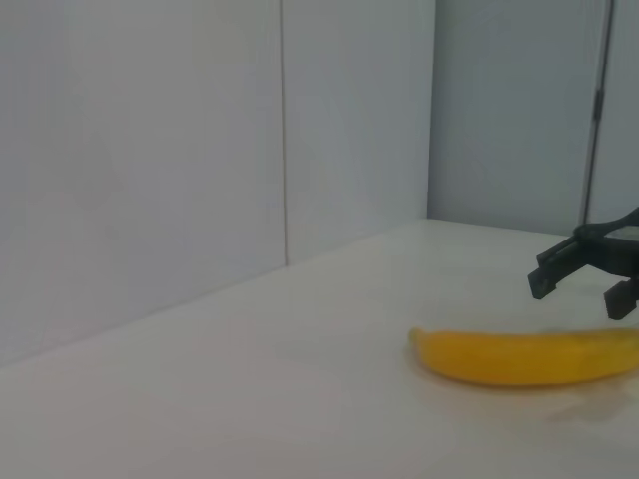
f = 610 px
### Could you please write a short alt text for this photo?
A yellow banana lies on a pale surface beside dark gripper fingers, with light panels behind.

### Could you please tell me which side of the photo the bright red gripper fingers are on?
The right, but they're black, not red.

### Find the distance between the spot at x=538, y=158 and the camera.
Approximately 35.8 inches.

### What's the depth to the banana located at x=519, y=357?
Approximately 17.0 inches.

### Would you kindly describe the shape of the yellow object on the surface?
It is long and slightly curved, with a narrower tip at its left end.

